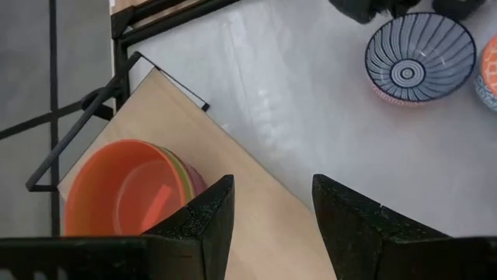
> Tell me how much farther the gripper must advance to line up with the light-wood shelf board seen at (241, 168).
a. 20.7 inches
b. 2.5 inches
c. 5.1 inches
d. 10.2 inches
c
> Alignment to the red-orange bowl seen at (124, 194), two components please: lateral and vertical.
a. right 5.5 inches, down 3.2 inches
b. left 5.5 inches, down 3.2 inches
c. left 5.5 inches, up 3.2 inches
d. right 5.5 inches, up 3.2 inches
b
> The gripper needs to line up with the light-wood shelf board seen at (241, 168); what side-to-side move does that take?
a. left 0.8 inches
b. right 0.8 inches
a
